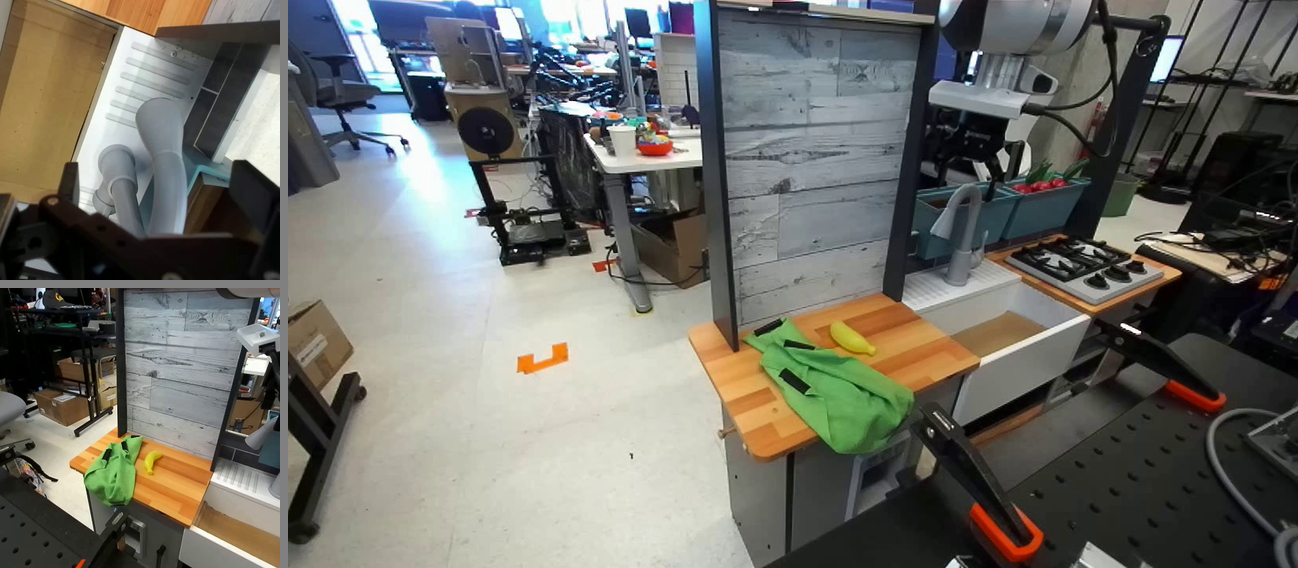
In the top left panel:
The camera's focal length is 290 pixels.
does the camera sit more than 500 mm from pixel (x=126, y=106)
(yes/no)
No

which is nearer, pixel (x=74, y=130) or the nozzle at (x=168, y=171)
The nozzle at (x=168, y=171) is closer to the camera.

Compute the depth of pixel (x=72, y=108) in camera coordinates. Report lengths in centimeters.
The depth is 45.0 cm.

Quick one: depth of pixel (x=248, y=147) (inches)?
It's 45.9 in away.

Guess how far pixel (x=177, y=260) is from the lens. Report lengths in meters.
Roughly 0.083 m.

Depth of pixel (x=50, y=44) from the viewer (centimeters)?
It's 40.8 cm away.

